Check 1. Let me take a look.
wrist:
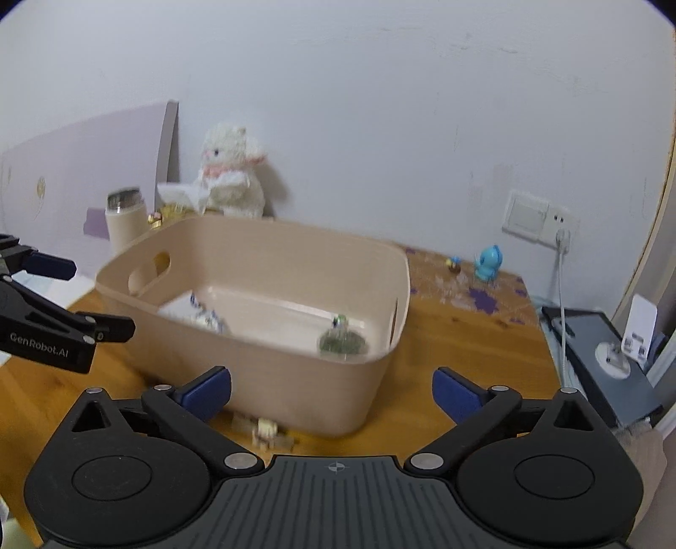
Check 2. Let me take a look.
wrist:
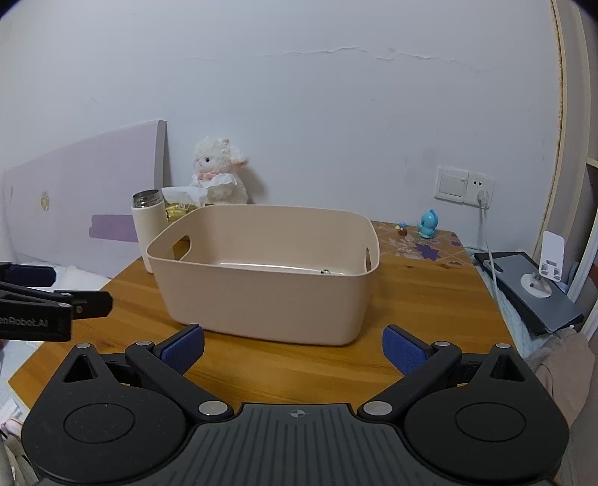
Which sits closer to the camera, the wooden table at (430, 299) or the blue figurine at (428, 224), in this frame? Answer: wooden table
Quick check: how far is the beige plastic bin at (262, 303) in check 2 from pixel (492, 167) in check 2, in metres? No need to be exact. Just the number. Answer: 0.68
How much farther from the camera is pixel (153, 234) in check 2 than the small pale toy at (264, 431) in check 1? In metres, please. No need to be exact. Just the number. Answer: 0.23
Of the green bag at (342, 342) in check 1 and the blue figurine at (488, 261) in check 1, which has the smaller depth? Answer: green bag
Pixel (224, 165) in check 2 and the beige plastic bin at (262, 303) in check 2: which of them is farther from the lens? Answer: pixel (224, 165) in check 2
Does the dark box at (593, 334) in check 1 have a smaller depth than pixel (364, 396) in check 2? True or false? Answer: false
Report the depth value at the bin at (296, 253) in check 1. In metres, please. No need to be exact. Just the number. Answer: 0.39
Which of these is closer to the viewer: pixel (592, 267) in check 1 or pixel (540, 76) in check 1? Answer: pixel (540, 76) in check 1
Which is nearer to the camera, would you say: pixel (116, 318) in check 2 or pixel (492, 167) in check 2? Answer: pixel (116, 318) in check 2
